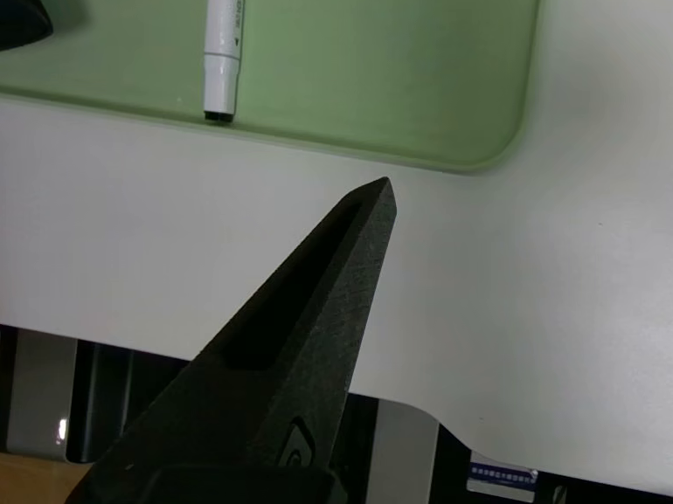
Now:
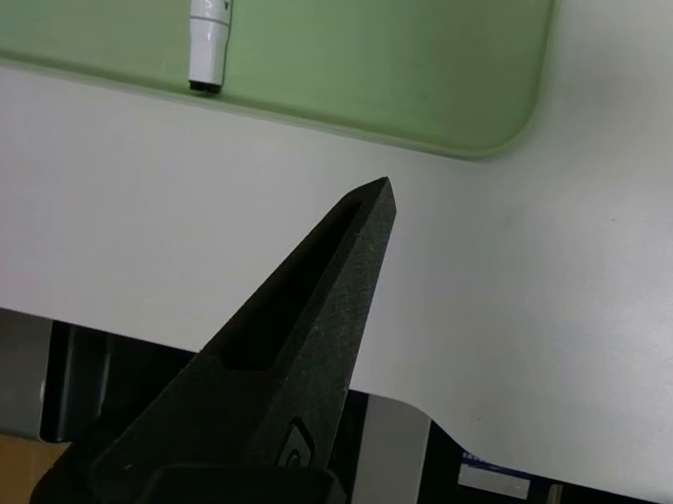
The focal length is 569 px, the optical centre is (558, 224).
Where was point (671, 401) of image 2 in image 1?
[663, 394]
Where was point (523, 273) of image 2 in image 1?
[518, 278]
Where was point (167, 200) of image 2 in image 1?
[185, 222]
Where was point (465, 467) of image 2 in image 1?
[474, 474]
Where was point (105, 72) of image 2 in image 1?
[126, 106]
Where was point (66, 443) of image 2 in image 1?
[90, 463]
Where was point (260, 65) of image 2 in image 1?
[268, 94]
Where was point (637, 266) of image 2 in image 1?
[625, 267]
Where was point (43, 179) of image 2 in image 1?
[71, 208]
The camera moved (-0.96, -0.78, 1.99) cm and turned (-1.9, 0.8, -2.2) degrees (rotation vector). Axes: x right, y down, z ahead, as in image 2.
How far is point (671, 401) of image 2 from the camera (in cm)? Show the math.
Same point in image 1: (663, 394)
Lens distortion: small
Without the rotation = (663, 394) rotated by (1.9, -0.8, 2.2) degrees = (648, 377)
Parallax in y = 377 − 401 = -24 px
Pixels from centre = 377 − 224 = 153 px
Depth = (focal length × move down − pixels from centre × move ahead) / parallax = (569 × (-0.78) − 153 × 1.99) / (-24) = (-443.82 − 304.47) / (-24) = -748.29 / (-24) = 31.2 cm
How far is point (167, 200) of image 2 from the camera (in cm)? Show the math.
Same point in image 1: (185, 222)
Lens distortion: small
Without the rotation = (185, 222) rotated by (1.9, -0.8, 2.2) degrees = (174, 188)
Parallax in y = 188 − 200 = -12 px
Pixels from centre = 188 − 224 = -36 px
Depth = (focal length × move down − pixels from centre × move ahead) / parallax = (569 × (-0.78) − (-36) × 1.99) / (-12) = (-443.82 − (-71.64)) / (-12) = -372.18 / (-12) = 31.0 cm
